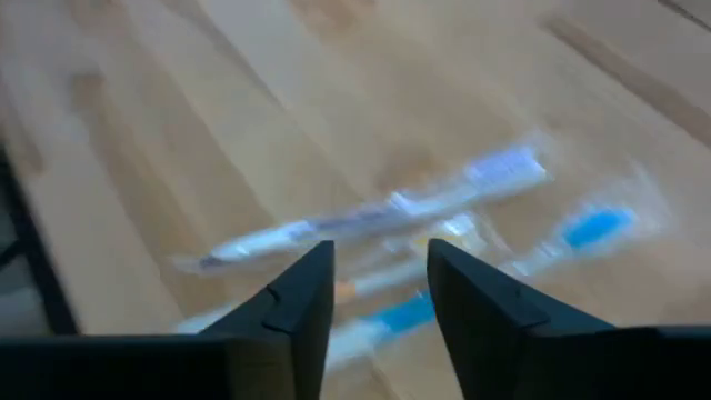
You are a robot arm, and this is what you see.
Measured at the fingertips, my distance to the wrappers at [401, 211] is 0.082 metres.
